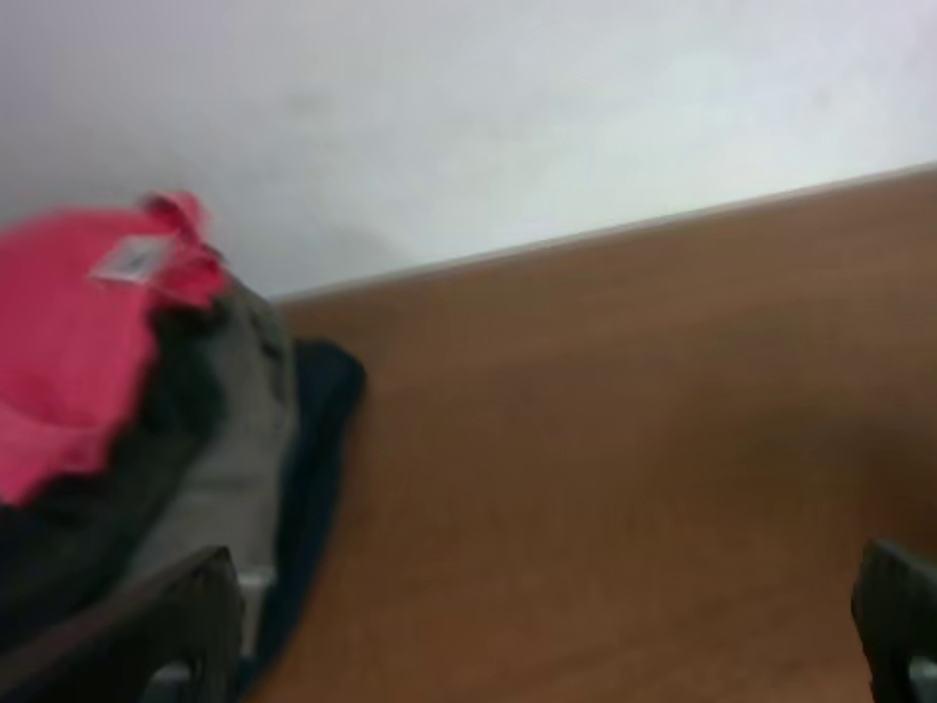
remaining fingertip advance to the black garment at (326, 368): 13 inches
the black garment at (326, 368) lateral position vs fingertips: left: 6 inches
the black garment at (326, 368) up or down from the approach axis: down
